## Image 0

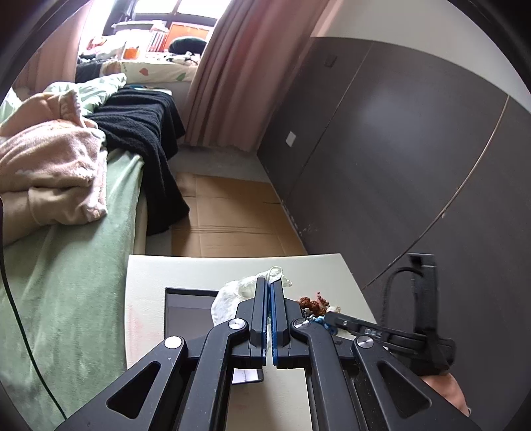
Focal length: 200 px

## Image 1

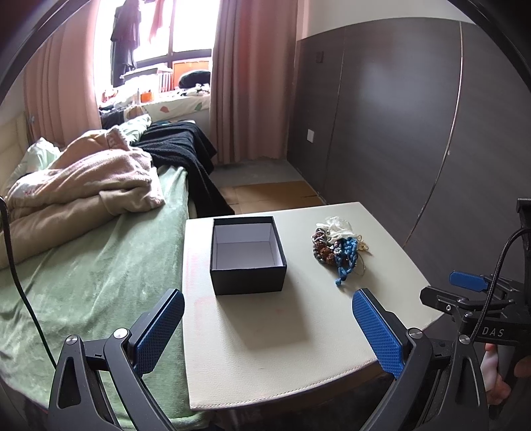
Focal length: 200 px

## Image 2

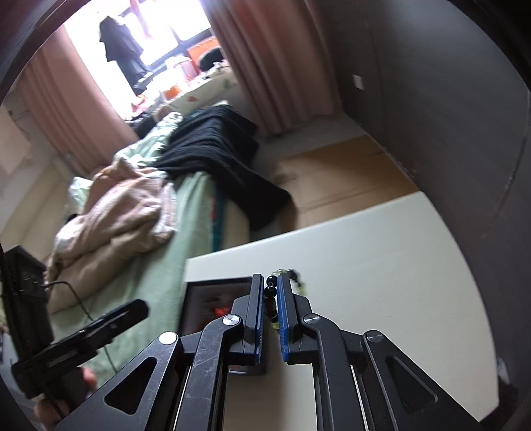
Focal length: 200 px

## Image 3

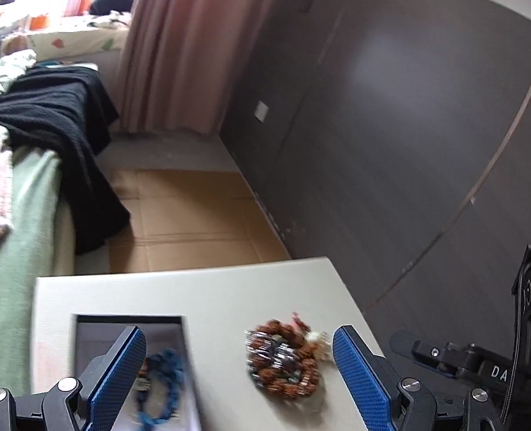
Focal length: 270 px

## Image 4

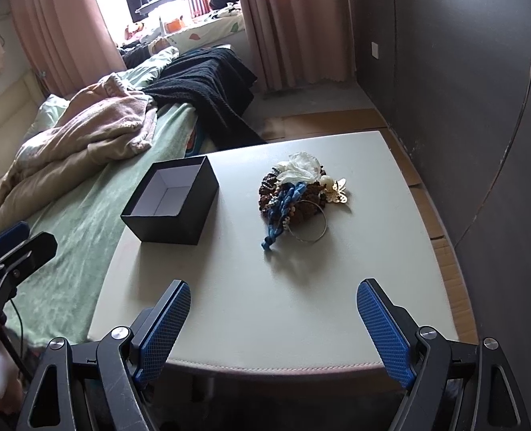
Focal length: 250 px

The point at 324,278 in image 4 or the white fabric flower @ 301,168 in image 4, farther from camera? The white fabric flower @ 301,168 in image 4.
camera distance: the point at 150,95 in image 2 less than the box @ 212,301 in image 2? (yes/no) No.
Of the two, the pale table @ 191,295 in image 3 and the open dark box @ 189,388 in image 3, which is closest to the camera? The open dark box.
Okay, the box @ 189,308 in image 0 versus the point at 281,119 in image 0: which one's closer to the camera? The box @ 189,308 in image 0.
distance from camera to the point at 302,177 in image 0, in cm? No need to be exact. 114cm.
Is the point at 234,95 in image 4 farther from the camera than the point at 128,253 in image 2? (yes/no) Yes.
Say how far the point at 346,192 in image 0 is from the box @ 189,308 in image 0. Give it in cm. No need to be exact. 81cm.
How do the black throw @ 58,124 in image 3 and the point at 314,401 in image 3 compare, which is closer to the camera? The point at 314,401 in image 3.
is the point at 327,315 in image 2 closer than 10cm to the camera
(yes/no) No.
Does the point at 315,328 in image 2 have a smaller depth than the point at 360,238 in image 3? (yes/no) Yes.
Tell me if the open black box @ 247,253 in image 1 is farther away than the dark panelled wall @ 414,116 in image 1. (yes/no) No.
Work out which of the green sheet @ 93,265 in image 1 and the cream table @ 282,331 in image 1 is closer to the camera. The cream table.
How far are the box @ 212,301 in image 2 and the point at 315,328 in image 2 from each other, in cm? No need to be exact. 21cm.
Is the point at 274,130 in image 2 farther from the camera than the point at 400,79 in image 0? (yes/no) Yes.
